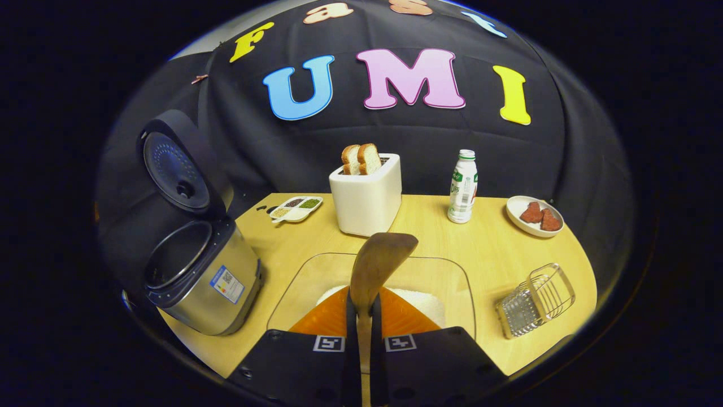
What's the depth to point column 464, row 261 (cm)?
30.8

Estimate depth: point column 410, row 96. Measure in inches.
19.3

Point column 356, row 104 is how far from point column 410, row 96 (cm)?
19.4

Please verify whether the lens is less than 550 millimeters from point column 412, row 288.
Yes.

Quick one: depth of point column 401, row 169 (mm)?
649

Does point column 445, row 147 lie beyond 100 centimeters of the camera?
No.

